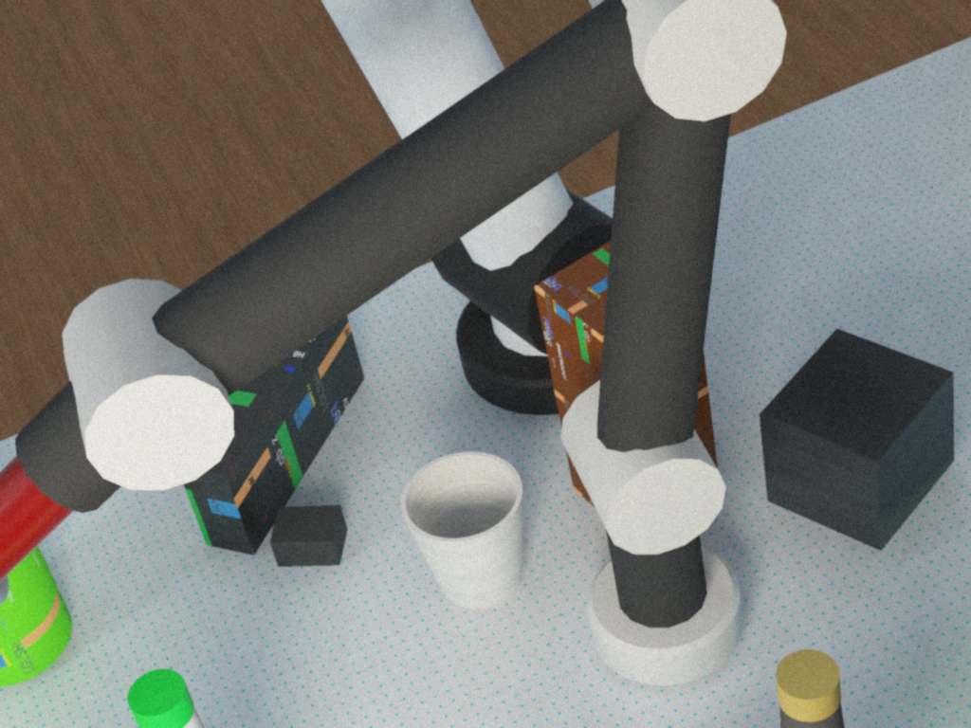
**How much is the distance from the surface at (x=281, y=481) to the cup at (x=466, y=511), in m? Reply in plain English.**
It's about 0.15 meters.

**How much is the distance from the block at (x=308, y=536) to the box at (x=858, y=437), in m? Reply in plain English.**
It's about 0.37 meters.

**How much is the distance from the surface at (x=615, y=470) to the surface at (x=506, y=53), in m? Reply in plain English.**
It's about 2.29 meters.

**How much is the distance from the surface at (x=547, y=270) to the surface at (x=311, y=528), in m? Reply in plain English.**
It's about 0.24 meters.

